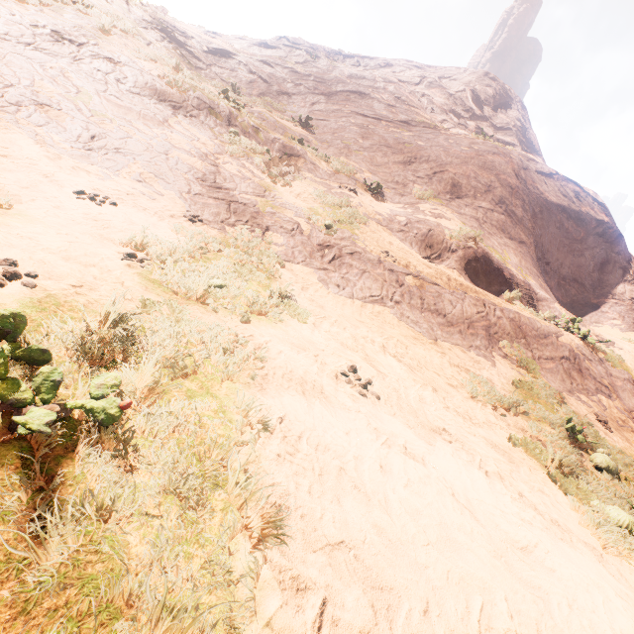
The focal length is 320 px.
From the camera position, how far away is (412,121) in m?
20.3

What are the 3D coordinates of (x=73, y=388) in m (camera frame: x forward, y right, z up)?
(2.10, -1.61, -0.48)

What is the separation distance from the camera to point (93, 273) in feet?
12.0

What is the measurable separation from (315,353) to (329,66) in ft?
98.9

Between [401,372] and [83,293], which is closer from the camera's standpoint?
[83,293]

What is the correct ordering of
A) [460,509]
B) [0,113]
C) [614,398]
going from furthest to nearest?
1. [614,398]
2. [0,113]
3. [460,509]

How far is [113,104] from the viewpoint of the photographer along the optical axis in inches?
339

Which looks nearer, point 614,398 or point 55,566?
point 55,566

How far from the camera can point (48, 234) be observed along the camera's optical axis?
4.04 m

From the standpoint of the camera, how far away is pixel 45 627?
1140 millimetres

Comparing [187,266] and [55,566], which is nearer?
[55,566]

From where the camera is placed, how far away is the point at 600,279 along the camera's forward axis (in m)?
17.7

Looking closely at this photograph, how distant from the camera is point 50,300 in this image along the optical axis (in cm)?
284

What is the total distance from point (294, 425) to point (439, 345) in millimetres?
5209

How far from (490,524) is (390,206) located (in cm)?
1096

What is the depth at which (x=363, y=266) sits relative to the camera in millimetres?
7648

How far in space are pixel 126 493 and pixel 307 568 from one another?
1039 millimetres

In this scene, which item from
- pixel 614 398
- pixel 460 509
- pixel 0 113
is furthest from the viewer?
pixel 614 398

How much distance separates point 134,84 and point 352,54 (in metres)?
31.8

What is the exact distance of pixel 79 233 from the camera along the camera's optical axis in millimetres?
4500

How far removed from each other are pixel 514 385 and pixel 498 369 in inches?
21.1

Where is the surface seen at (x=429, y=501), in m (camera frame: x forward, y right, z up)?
(2.67, 0.95, -1.56)

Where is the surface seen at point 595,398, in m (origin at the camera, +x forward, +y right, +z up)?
(8.11, 7.13, -2.09)
